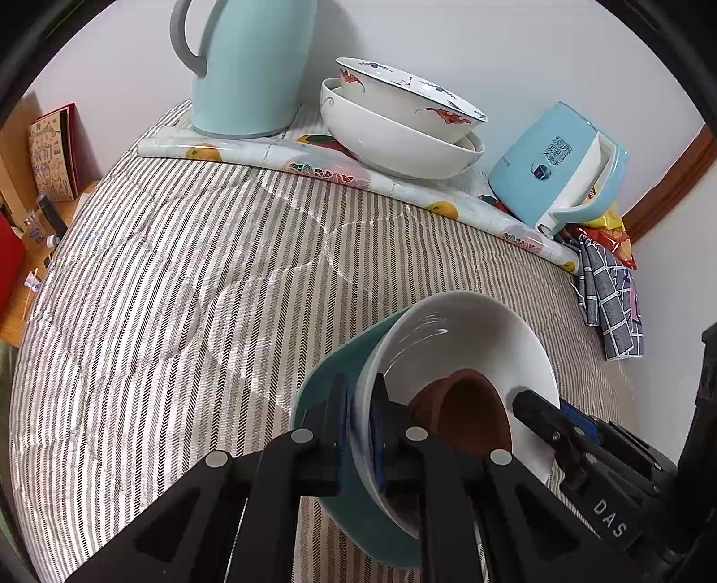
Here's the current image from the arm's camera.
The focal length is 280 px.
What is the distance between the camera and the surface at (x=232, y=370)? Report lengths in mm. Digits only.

153

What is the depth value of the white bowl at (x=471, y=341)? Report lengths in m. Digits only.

0.140

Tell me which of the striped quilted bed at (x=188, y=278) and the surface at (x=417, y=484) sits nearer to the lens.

surface at (x=417, y=484)

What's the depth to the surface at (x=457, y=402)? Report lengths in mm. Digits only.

123

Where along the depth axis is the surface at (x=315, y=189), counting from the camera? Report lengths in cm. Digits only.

23.7

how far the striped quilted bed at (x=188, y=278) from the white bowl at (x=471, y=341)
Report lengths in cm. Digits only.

18.5

